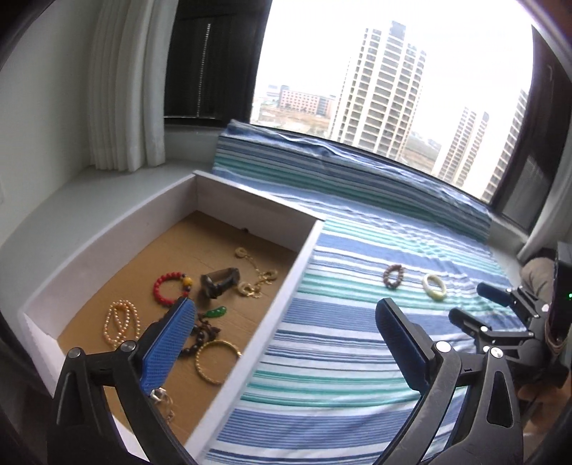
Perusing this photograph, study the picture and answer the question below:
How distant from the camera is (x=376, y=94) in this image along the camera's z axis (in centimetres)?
64.8

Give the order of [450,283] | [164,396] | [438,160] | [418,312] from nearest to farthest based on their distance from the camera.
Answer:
[164,396] → [418,312] → [450,283] → [438,160]

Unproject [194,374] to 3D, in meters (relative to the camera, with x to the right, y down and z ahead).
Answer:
(-0.120, 0.184, 0.237)

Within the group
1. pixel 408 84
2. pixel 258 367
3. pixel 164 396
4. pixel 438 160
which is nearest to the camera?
pixel 164 396

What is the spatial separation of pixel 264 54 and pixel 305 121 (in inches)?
12.30

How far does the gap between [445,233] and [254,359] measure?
2.664 feet

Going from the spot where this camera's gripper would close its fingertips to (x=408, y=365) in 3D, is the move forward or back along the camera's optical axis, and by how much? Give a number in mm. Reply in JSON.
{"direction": "back", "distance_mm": 62}

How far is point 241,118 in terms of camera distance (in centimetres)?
73.5

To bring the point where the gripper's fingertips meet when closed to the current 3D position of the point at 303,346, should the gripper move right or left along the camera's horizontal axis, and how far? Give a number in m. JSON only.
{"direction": "right", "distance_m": 0.030}

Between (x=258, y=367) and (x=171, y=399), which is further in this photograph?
(x=258, y=367)

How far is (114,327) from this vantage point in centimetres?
24.8

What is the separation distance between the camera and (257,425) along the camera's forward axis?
203 millimetres

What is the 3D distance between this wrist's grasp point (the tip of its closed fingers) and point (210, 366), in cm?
21.1

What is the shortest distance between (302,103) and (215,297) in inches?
28.79

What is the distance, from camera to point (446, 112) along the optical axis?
0.614 metres

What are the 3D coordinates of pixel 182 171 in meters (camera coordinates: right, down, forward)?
(-0.342, -0.222, 0.667)

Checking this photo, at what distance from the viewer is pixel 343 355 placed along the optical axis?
0.302m

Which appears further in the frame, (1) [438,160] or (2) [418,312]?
(1) [438,160]

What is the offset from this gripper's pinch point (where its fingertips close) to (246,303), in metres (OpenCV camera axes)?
(-0.060, 0.074, 0.215)

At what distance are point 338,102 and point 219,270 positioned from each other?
0.718m

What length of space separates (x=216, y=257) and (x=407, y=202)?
2.149 ft

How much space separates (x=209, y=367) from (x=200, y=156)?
0.674 m

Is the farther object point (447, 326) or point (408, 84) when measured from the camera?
point (408, 84)

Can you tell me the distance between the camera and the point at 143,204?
0.342 meters

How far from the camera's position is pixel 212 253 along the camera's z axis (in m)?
0.414

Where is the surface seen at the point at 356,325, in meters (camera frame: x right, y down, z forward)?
(0.127, 0.155, 0.349)

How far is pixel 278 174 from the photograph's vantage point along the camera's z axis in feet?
2.251
